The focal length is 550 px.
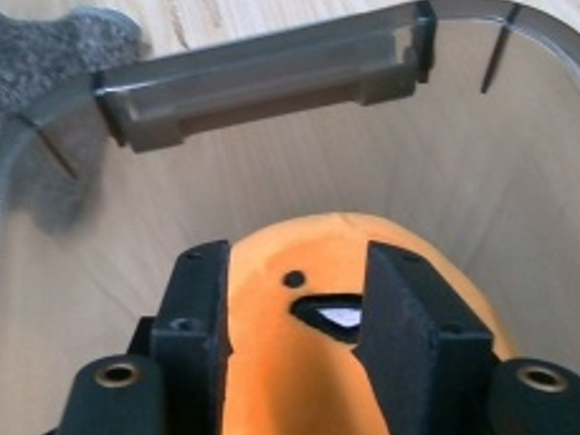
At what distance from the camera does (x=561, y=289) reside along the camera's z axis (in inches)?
9.84

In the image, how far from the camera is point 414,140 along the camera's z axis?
29.5cm

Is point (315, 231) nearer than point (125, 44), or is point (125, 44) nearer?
point (315, 231)

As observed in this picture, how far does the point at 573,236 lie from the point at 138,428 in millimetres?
252

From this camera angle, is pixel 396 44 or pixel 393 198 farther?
pixel 393 198

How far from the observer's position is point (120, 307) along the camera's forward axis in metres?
0.26

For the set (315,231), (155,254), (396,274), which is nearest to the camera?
(396,274)

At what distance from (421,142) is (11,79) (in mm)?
224

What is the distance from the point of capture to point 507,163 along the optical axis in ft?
0.93

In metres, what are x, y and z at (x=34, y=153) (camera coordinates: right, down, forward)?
(-0.071, -0.018, 0.147)

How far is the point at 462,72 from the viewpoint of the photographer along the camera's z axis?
0.17 metres

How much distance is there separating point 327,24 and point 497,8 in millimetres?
46

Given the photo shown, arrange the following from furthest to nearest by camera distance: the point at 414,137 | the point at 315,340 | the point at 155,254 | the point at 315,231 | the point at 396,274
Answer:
the point at 414,137 → the point at 155,254 → the point at 315,231 → the point at 315,340 → the point at 396,274

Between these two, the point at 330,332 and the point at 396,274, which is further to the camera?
the point at 330,332

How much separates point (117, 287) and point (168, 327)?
0.20 m

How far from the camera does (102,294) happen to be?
0.26 m

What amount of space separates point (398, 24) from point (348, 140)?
14.0 centimetres

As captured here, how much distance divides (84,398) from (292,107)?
12.6 centimetres

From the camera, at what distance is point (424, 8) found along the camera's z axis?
0.16 meters

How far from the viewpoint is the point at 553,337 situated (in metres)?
0.24

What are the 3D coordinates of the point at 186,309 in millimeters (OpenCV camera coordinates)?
(-15, 13, 78)

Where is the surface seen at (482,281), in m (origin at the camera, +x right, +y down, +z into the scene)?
(0.086, 0.029, 0.254)

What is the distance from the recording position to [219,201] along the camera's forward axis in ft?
0.93
